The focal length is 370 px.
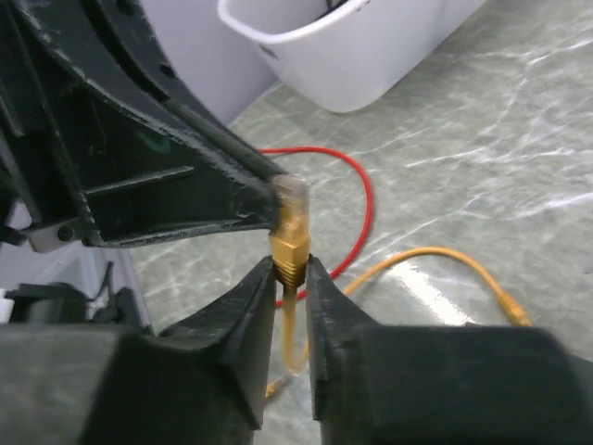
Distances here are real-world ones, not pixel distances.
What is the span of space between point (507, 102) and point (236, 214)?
0.380 meters

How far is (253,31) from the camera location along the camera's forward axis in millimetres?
426

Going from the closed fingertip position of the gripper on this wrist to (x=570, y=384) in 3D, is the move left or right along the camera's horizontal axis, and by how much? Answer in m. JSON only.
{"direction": "right", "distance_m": 0.029}

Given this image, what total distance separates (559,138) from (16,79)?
411 millimetres

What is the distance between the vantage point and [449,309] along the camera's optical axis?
315 mm

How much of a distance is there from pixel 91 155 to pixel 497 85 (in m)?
0.421

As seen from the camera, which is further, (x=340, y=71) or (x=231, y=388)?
(x=340, y=71)

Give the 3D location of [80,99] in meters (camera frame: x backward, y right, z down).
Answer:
(-0.139, -0.086, -0.047)

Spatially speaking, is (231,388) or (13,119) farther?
(13,119)

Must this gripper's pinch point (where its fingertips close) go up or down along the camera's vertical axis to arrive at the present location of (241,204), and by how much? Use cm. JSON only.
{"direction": "up", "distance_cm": 2.4}

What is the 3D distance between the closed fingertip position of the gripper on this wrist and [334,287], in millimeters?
46

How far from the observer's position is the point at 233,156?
128 mm

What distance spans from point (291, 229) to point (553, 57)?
0.427 meters

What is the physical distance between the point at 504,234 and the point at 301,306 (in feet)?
0.674

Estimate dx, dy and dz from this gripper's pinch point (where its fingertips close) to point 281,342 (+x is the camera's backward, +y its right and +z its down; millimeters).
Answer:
(-223, -17, 106)

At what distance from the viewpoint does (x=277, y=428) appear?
0.330 metres

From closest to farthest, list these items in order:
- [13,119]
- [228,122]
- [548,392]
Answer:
[548,392], [13,119], [228,122]

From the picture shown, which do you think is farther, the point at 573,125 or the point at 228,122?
the point at 228,122

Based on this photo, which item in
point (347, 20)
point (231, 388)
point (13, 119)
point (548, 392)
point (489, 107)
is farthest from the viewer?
point (489, 107)

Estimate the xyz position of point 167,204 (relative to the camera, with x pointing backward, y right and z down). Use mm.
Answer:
(-144, -54, -6)

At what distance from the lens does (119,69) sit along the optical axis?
0.439ft

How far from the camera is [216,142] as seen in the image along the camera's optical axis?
0.130 metres

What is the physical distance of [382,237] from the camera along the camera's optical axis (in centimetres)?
38.0

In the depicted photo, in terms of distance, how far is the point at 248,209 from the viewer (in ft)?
0.410

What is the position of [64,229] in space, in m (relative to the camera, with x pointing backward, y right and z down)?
(-0.146, -0.097, 0.004)

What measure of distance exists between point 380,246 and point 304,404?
168mm

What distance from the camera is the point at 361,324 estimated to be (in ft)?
0.262
